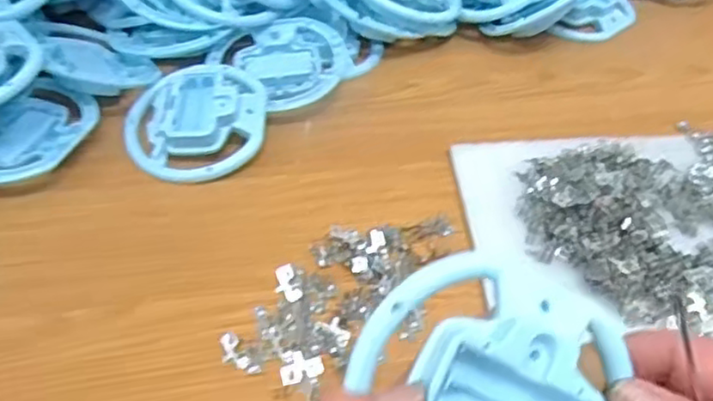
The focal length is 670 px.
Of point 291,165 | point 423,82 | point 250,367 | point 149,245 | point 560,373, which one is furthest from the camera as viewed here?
point 423,82

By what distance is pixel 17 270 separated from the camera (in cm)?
39.2

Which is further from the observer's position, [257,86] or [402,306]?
[257,86]

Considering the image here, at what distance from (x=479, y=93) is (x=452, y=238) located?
17.0cm

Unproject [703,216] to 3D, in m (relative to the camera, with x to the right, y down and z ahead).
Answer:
(0.228, 0.011, 0.438)

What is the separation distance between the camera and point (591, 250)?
0.40 metres

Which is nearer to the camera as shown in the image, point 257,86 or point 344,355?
point 344,355

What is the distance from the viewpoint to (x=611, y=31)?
608 mm

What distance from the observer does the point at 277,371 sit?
14.09 inches

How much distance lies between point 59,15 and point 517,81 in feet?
1.30

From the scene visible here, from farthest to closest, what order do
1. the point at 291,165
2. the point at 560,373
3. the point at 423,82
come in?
the point at 423,82 → the point at 291,165 → the point at 560,373

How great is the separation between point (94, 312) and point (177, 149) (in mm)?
130

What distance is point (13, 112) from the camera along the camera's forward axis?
48.1cm

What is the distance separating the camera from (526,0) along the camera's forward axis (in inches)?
21.80

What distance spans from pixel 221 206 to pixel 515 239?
0.19 metres

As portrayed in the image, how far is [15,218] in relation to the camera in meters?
0.42

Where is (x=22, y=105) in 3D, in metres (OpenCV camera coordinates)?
(-0.240, -0.069, 0.484)

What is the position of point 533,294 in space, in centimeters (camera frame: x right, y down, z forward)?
(10.2, 5.4, 38.6)

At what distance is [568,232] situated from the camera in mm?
411

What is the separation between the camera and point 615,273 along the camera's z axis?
0.39 m

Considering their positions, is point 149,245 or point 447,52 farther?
point 447,52

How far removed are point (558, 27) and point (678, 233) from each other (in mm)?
251

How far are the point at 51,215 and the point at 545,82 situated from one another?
0.40 m
